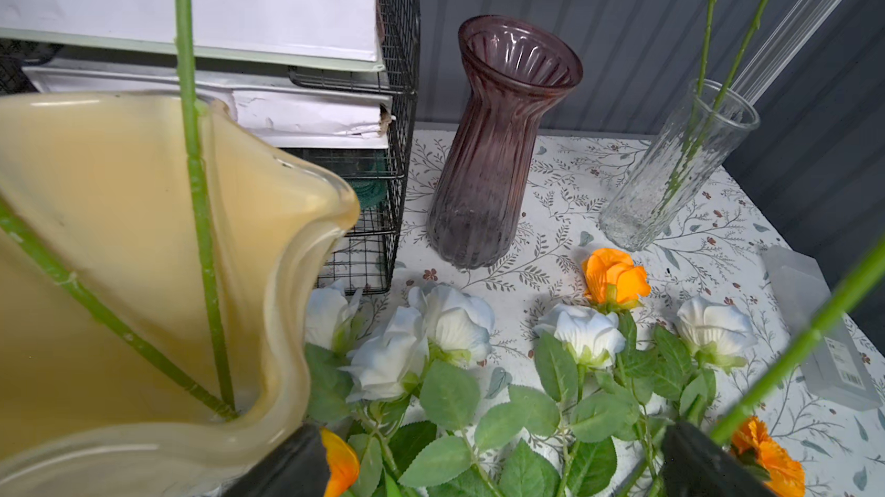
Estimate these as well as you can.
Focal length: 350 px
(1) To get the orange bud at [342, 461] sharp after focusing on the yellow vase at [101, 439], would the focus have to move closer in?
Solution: No
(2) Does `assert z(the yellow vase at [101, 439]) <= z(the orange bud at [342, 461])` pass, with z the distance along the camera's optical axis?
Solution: Yes
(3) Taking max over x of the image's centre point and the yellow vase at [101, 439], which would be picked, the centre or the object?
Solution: The centre
